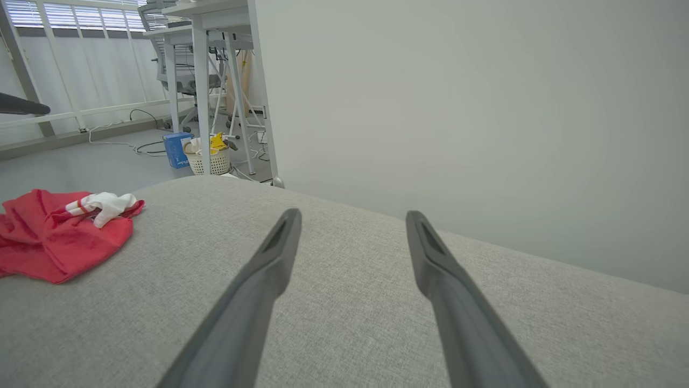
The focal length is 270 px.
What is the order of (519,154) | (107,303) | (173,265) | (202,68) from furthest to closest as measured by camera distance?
(202,68) > (519,154) > (173,265) > (107,303)

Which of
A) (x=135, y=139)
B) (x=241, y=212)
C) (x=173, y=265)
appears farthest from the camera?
(x=135, y=139)

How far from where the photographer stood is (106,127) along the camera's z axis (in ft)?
7.880

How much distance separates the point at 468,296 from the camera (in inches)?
2.65

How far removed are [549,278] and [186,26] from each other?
1.682m

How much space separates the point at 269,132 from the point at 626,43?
0.737m

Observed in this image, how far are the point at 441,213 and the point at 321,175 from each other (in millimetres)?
324

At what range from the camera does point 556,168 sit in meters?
0.419

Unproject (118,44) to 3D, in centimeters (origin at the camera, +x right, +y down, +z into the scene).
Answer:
(-210.3, -139.8, 237.2)

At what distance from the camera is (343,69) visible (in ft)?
1.831

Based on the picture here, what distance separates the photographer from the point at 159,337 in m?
0.199

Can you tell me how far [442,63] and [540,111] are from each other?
0.173 m

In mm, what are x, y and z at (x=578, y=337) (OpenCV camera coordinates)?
(184, 112, 195)

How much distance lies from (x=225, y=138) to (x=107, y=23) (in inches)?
79.45

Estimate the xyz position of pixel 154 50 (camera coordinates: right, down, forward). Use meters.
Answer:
(-1.923, -1.459, 2.612)

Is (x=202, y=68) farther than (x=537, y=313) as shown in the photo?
Yes

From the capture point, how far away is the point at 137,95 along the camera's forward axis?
8.484ft

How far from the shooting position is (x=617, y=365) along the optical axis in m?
0.173

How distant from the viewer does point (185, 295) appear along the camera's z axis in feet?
0.776

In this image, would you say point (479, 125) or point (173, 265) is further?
point (479, 125)

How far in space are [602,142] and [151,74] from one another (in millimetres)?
3455

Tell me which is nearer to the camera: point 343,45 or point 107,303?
point 107,303

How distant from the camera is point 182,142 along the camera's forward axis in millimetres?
1598
